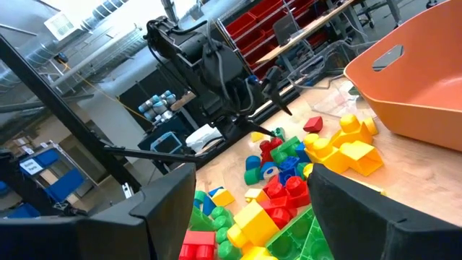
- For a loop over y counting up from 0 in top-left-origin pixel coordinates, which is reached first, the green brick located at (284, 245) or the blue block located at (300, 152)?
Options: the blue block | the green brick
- the blue block
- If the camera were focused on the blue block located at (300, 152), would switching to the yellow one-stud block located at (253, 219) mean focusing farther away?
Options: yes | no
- no
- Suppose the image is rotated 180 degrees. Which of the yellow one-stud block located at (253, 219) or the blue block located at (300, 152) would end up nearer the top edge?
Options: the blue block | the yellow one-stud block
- the yellow one-stud block
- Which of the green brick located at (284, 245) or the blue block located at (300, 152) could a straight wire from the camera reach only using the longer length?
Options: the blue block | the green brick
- the blue block
